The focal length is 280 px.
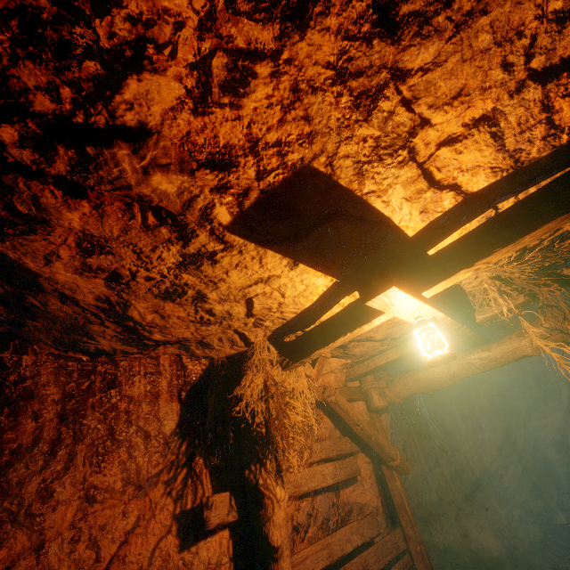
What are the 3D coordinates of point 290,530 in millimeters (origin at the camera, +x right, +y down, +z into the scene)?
(67, 2827, 3283)

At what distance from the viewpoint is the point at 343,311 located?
3020 mm

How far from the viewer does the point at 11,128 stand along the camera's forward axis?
1.06m

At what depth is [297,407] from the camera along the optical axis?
2939 mm

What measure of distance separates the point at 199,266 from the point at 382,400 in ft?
13.2

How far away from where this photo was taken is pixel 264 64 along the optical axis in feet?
3.59

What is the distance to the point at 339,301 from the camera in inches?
129

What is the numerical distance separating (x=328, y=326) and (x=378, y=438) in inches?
97.3

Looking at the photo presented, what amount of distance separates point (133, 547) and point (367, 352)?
3610 mm

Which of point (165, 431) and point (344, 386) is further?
point (344, 386)

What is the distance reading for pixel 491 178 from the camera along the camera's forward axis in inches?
81.8

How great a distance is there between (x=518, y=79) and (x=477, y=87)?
9.5 inches

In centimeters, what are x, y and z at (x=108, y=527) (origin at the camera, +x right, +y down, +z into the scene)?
(-148, 204, 239)

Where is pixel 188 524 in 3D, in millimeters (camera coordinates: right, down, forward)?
(-915, 2263, 2697)

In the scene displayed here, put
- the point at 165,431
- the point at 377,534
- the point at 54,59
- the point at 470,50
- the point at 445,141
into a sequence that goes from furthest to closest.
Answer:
the point at 377,534 > the point at 165,431 > the point at 445,141 > the point at 470,50 > the point at 54,59

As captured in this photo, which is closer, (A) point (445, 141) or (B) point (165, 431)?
(A) point (445, 141)

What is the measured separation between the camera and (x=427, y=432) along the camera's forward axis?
270 inches

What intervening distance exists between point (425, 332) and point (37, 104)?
9.32 ft

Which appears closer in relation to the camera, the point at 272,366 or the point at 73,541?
the point at 73,541

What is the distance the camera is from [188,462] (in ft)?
9.84

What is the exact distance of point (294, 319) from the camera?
3.25 metres

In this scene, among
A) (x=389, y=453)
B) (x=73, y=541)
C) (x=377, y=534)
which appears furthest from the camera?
(x=389, y=453)

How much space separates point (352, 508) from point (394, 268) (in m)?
3.83
